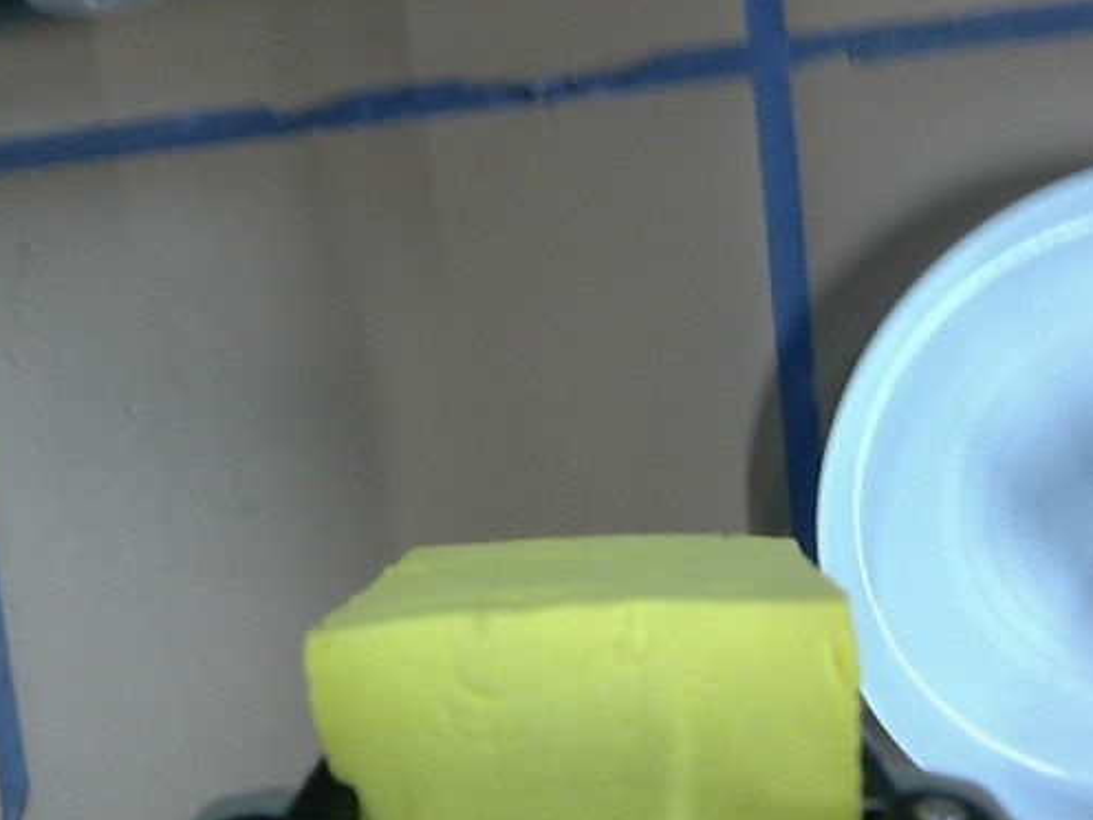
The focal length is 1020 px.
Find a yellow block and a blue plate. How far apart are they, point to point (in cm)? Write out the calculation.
Yellow block: pixel (585, 713), depth: about 12.5 cm
Blue plate: pixel (1034, 525), depth: about 27.2 cm
Difference across the image: about 13.0 cm
Depth difference = 27.2 - 12.5 = 14.7 cm
Straight-line distance = sqrt(difference across the image^2 + depth difference^2) = sqrt(13.0^2 + 14.7^2) = 19.6 cm
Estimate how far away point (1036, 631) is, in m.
0.275
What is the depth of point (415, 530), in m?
0.291
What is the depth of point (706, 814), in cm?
12.4
